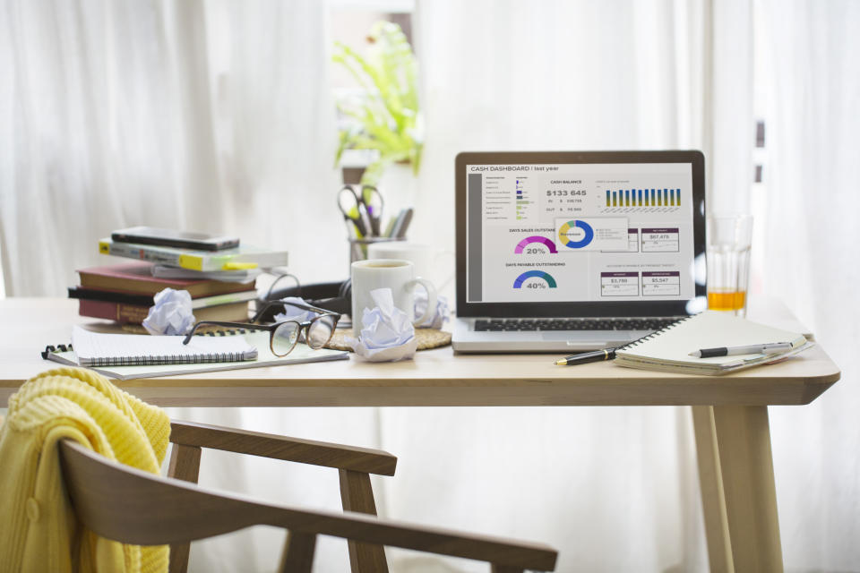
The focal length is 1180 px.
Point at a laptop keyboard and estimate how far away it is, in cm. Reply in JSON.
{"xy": [571, 324], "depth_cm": 149.3}
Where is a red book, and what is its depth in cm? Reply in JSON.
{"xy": [150, 282], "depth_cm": 153.2}
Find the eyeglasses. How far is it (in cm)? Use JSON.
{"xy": [286, 328], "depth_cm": 138.4}
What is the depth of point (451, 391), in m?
1.32
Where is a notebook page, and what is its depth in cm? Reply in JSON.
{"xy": [708, 337], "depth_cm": 137.0}
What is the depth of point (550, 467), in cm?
195.3
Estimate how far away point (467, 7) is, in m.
1.83
